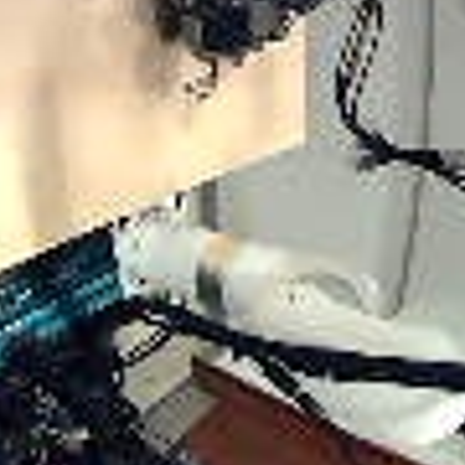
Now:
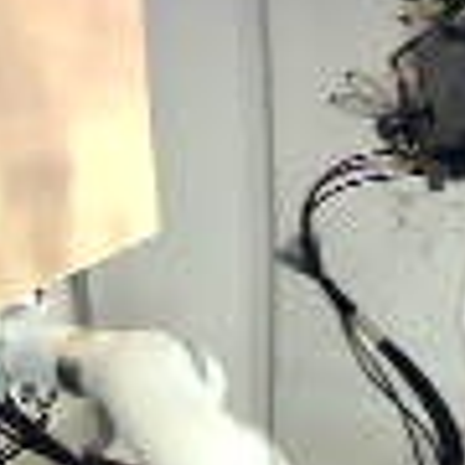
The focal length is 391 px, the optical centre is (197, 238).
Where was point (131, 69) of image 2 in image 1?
out of view
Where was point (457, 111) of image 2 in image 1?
moved
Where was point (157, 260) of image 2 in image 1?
[292, 173]
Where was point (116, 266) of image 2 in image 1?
[257, 172]
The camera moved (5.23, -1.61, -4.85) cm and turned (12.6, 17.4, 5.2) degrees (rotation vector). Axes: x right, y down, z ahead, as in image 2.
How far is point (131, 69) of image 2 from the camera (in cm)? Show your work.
In image 1: out of view, so can't triangulate
Depth: about 72.4 cm
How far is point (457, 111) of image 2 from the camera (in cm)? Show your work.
In image 1: it moved, so can't triangulate
Depth: about 16.9 cm
